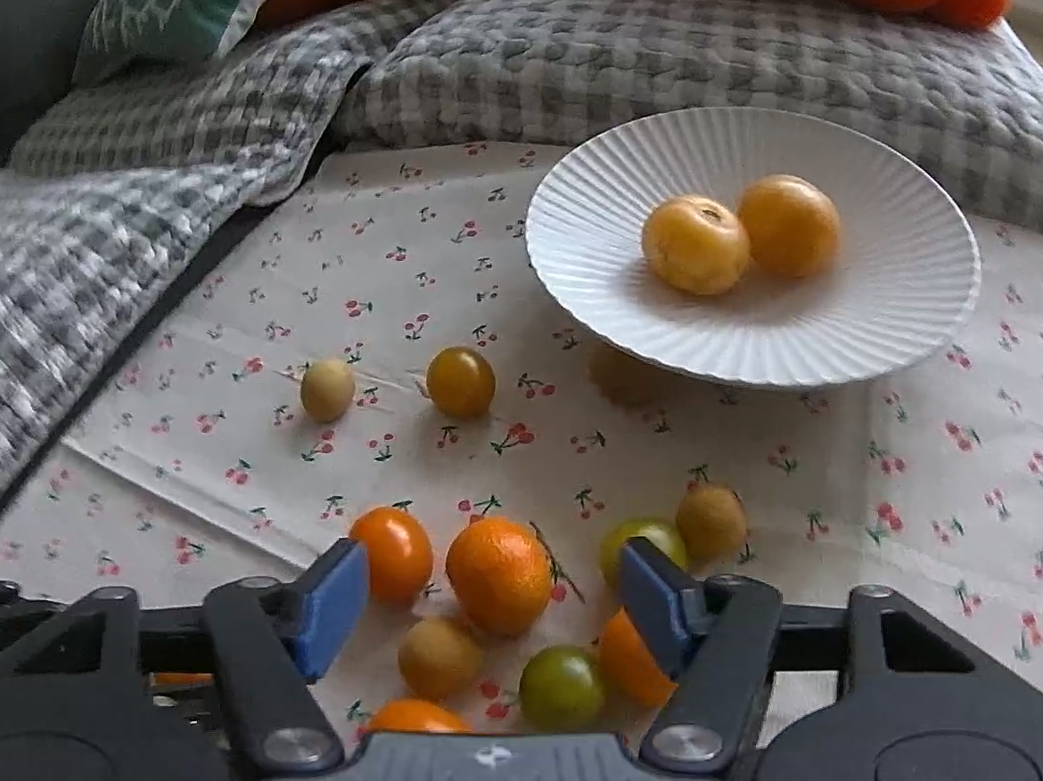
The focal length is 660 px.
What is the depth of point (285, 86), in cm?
43.7
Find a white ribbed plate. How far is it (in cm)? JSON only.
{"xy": [904, 284], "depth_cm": 24.8}
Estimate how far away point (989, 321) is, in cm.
26.1
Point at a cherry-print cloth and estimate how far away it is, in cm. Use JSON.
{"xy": [1022, 482], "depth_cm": 20.7}
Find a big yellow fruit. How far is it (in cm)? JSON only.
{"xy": [691, 240], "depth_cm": 26.8}
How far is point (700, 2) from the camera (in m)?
0.41
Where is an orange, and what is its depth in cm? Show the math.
Position in the image: (497, 562)
Edges: (475, 522), (528, 627)
Span in pixels = sqrt((528 - 475)^2 + (627 - 522)^2) = 118 px
Physical span: about 3.8 cm
Distance from the camera = focal length * physical span / span in pixels = 660 * 3.8 / 118 = 21.3 cm
